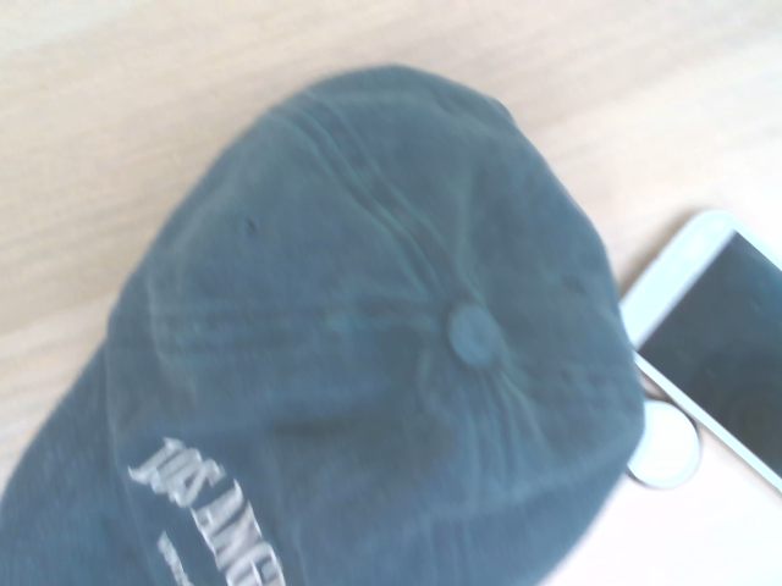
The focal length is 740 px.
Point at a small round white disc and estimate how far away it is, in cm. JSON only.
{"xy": [665, 447], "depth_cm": 29.3}
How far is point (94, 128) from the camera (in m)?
0.321
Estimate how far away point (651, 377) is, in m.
0.293
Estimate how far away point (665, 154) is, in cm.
31.1
